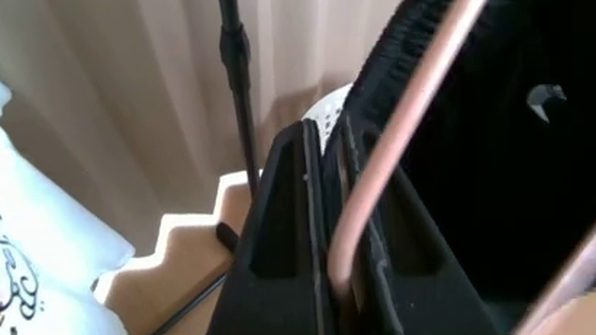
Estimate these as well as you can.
<question>Which object lies further away from the lens, the spot at 141,180 or the spot at 196,205?</question>
<answer>the spot at 196,205</answer>
<question>Please estimate how far the spot at 189,296 lies from the spot at 196,205. No need to be exact.</question>
<answer>22 cm</answer>
<question>Is the spot at 97,71 located more distant from the camera compared to the spot at 219,150? Yes or no?</question>
<answer>no</answer>
<question>I'm trying to figure out if the spot at 163,10 or the spot at 189,296 is closer to the camera. Which?</question>
<answer>the spot at 163,10</answer>
